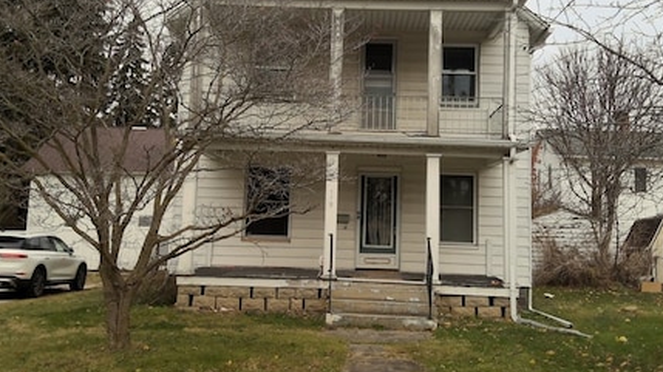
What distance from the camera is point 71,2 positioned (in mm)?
8724

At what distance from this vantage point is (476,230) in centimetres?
1442

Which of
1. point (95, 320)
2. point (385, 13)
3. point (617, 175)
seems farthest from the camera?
point (617, 175)

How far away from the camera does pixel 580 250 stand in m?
19.9

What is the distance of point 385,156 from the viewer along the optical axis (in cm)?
1402

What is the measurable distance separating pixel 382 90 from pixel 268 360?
26.1 ft

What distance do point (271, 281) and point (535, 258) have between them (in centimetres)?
1027

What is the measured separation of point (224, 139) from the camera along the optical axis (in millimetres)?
9798

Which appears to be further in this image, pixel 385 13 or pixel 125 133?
pixel 385 13

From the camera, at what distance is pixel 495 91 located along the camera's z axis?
47.4ft

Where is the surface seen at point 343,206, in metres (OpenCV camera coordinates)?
(0.29, 0.45, 14.65)

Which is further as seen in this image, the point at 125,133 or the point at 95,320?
the point at 95,320

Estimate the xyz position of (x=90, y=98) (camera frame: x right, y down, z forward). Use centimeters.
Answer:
(-303, -111, 805)

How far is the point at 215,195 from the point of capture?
14.4 metres

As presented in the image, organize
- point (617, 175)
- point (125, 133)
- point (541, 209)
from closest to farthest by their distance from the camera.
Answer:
point (125, 133), point (617, 175), point (541, 209)

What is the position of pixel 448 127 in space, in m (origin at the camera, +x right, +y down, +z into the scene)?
(2.63, -1.32, 14.32)

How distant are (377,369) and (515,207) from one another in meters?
6.24

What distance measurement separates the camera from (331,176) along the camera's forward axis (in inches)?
475

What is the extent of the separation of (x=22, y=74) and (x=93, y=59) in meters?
1.12

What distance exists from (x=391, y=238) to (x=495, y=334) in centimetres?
426

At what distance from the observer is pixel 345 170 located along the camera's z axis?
48.1ft

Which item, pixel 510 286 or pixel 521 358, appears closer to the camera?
pixel 521 358

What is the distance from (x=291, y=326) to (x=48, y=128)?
520 centimetres
